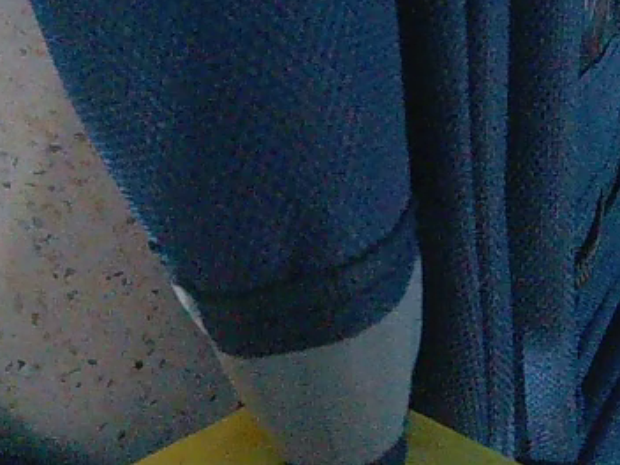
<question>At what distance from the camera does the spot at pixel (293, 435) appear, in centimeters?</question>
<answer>6.5cm</answer>
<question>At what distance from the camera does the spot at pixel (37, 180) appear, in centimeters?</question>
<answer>15.5cm</answer>
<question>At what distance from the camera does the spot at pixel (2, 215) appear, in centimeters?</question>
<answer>15.1cm</answer>
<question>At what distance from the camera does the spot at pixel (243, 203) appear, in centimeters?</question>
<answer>5.5cm</answer>
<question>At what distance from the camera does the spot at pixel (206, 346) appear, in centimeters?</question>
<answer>18.9cm</answer>
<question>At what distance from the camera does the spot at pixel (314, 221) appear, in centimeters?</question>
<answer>5.6cm</answer>
